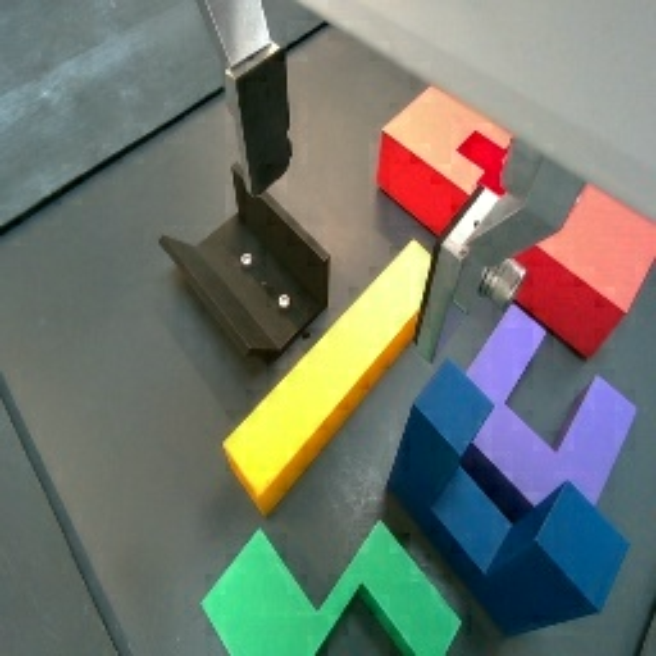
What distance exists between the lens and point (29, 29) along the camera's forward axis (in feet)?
1.288

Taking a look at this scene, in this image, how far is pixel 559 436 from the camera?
289mm

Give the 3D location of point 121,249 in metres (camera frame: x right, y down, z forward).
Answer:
(-0.190, -0.056, 0.380)

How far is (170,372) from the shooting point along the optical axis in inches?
12.72

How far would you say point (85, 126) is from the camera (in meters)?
0.415

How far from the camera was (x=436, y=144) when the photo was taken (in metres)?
0.366

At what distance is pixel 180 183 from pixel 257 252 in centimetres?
12.0

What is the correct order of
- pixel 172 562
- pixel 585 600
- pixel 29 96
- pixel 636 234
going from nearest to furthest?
pixel 585 600 < pixel 172 562 < pixel 636 234 < pixel 29 96

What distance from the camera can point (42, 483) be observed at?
28.4 cm

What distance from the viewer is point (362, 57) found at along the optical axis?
0.530m

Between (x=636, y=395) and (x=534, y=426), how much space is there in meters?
0.091

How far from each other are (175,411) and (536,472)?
0.851 feet

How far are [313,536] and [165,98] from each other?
39.3 cm

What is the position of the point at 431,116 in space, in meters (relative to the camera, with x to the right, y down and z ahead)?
(0.107, -0.153, 0.385)

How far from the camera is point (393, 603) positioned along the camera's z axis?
226 millimetres

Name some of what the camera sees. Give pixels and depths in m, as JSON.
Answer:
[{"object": "fixture", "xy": [252, 275], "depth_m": 0.359}]

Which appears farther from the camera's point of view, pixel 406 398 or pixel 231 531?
pixel 406 398

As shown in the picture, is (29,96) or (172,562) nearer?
(172,562)
